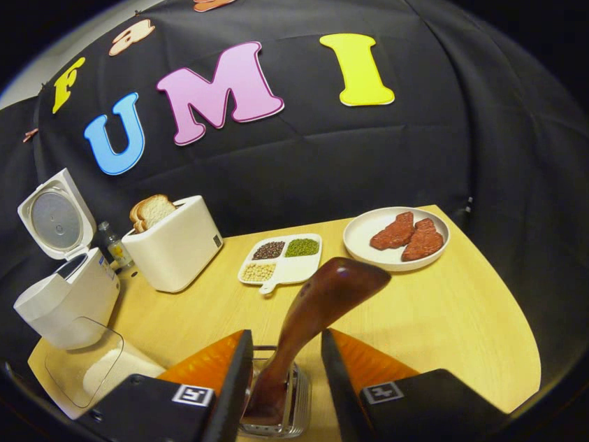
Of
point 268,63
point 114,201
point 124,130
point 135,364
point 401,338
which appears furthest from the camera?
point 114,201

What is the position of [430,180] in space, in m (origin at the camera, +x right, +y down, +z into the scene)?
(0.411, -0.143, 0.580)

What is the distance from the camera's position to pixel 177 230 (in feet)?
1.359

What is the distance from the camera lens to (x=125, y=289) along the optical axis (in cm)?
47.4

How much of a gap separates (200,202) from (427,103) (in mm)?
691

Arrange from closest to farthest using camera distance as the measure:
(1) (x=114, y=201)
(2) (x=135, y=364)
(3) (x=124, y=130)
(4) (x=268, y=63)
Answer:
(2) (x=135, y=364), (4) (x=268, y=63), (3) (x=124, y=130), (1) (x=114, y=201)

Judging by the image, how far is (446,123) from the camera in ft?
1.610

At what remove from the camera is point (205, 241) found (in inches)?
19.29

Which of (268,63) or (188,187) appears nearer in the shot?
(268,63)

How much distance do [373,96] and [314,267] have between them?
520 mm

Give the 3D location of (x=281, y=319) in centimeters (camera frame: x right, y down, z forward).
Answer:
(-1.7, 15.7, 28.9)

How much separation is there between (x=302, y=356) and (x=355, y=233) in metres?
0.285

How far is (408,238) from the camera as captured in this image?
0.363 meters

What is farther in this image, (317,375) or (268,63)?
(268,63)

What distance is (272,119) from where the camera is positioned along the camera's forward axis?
54.7 cm

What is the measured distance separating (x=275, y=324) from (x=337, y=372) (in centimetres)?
21.9

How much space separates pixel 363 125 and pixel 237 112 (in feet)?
1.127

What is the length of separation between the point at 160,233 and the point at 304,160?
41.8 centimetres

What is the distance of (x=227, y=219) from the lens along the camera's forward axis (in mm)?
698

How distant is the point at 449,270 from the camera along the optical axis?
0.886 feet

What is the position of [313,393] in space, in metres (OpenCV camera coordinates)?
(0.023, 0.199, 0.164)

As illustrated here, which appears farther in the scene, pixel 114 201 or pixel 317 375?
pixel 114 201

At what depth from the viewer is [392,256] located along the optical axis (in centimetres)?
34.5
